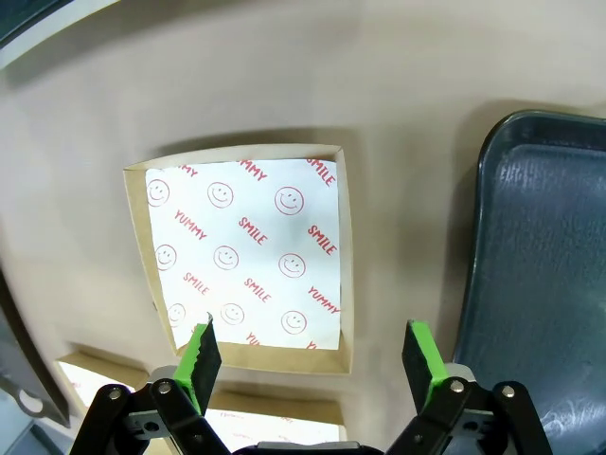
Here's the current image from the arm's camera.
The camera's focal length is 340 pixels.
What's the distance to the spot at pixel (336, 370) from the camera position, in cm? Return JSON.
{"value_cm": 21.1}
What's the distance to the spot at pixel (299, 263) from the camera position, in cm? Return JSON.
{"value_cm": 21.5}
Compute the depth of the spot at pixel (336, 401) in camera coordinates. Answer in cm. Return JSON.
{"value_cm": 26.1}
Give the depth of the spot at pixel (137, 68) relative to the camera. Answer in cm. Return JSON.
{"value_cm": 18.6}
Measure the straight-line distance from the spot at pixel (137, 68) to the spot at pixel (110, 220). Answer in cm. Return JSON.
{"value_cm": 11.5}
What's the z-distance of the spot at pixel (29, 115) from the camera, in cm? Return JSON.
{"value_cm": 21.4}
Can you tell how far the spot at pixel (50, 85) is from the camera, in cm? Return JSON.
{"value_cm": 20.1}
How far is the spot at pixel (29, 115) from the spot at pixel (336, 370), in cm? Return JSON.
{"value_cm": 32.1}
